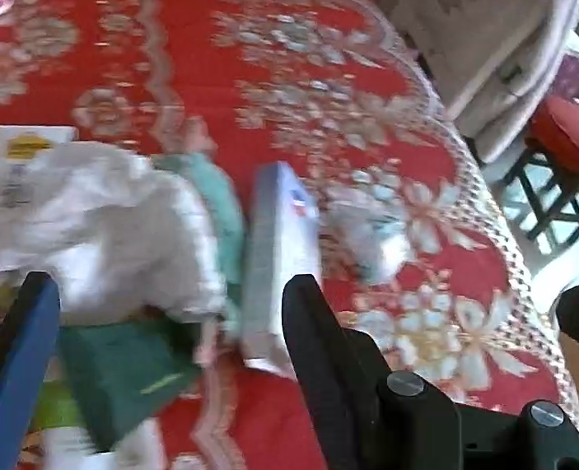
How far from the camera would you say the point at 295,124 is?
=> approximately 38.4 cm
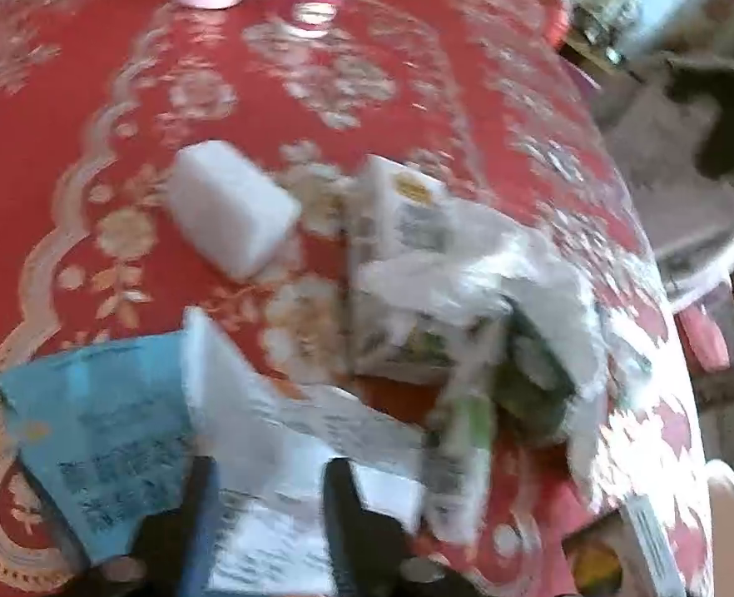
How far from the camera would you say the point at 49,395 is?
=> approximately 15.2 cm
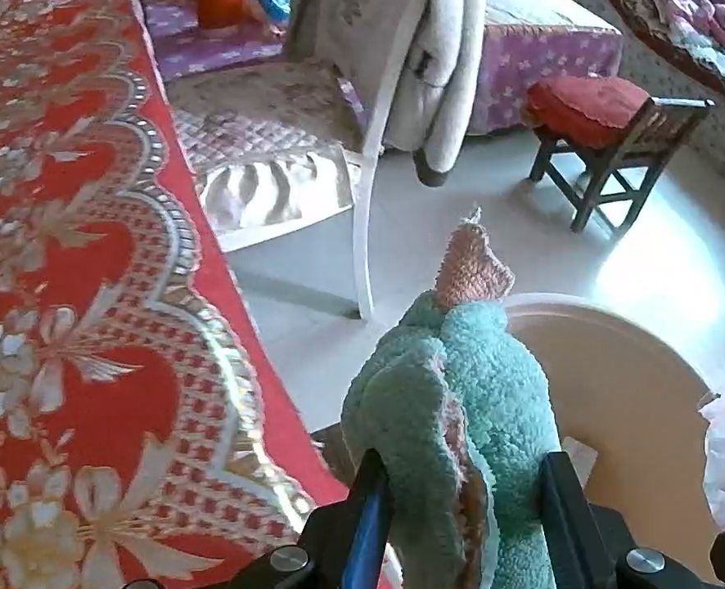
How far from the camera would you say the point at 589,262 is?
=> approximately 132.5 cm
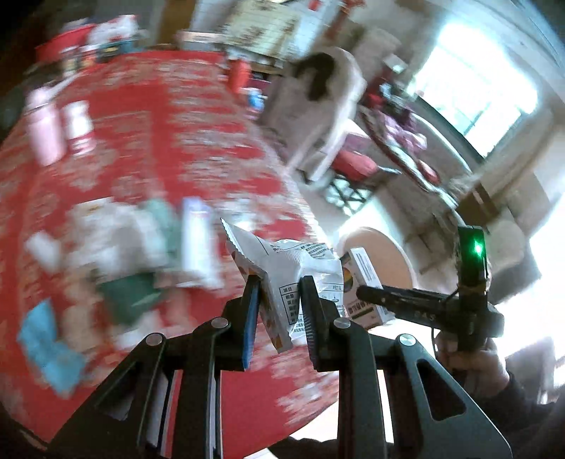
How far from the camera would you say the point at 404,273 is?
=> approximately 51.5 cm
